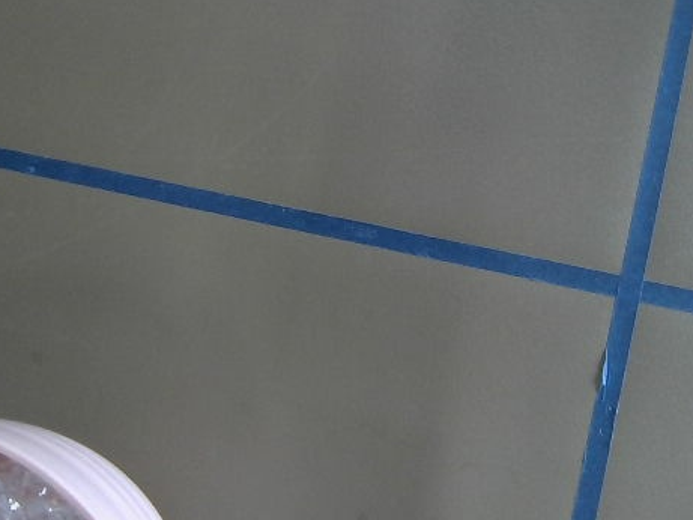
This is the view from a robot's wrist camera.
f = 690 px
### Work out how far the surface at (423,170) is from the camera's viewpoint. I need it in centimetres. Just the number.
31.9

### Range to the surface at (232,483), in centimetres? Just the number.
33.3

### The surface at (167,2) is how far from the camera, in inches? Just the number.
13.3

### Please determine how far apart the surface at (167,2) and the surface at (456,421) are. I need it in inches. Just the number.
9.5

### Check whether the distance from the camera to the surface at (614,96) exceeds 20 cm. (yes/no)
yes

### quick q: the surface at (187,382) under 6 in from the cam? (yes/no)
no

